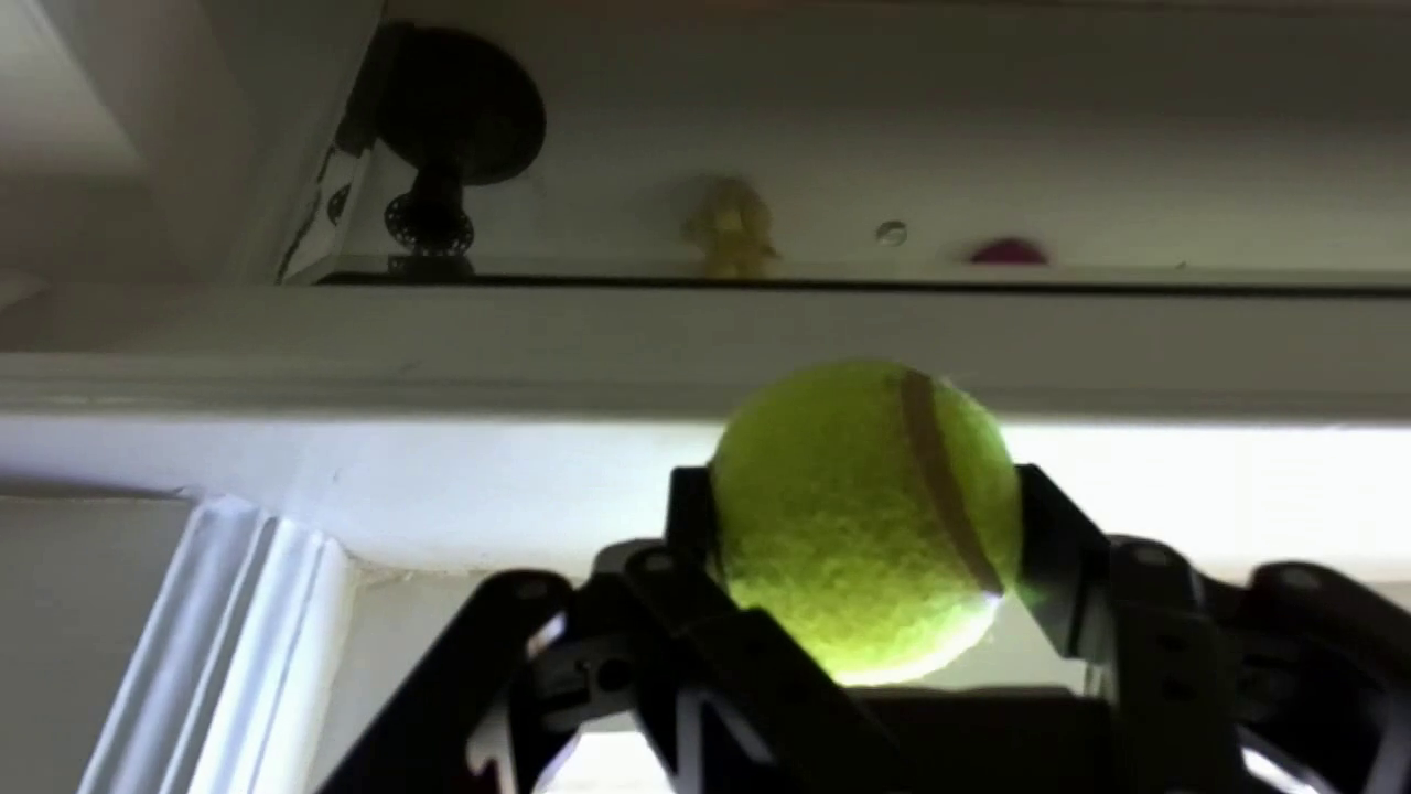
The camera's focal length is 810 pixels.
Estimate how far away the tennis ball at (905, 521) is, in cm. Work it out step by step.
Real size ≈ 5.3 cm
Edges: (716, 528), (1020, 518)
Size in the image = √((1020 − 716)² + (528 − 518)²) = 304 px
Distance = focal length × real size ÷ size in the image = 810 × 5.3 ÷ 304 = 14.1 cm
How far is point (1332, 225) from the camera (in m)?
0.521
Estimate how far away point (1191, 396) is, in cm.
19.5
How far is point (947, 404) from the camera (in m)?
0.144
